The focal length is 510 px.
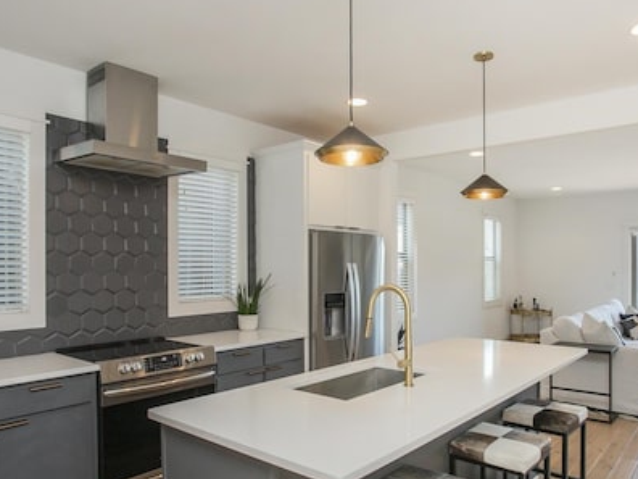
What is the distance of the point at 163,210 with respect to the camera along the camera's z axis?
379cm

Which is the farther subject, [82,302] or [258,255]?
[258,255]

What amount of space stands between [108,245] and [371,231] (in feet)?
7.09

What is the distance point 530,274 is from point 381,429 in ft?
26.5

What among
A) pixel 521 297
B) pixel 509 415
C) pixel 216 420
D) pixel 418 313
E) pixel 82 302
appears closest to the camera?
pixel 216 420

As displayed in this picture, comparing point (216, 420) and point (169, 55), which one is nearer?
point (216, 420)

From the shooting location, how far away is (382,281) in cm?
464

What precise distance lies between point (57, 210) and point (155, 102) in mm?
913

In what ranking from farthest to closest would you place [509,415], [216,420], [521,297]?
1. [521,297]
2. [509,415]
3. [216,420]

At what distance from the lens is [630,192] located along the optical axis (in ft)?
25.7

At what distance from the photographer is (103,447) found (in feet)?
9.24

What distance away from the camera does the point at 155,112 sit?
11.3 ft

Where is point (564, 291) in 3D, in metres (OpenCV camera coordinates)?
(4.18, 0.88, 8.42)

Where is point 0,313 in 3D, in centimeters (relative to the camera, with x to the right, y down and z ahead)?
(-181, 43, 304)

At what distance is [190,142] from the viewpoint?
13.2 feet

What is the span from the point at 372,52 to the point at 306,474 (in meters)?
2.44

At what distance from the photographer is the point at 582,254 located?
8.29 m

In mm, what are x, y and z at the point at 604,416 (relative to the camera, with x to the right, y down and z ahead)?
(2646, 1640, 4485)

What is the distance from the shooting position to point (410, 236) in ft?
20.0

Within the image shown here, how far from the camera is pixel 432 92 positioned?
3696 mm

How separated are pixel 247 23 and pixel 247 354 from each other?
6.70ft

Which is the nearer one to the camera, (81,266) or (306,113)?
(81,266)

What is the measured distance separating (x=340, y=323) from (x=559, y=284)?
5879 mm
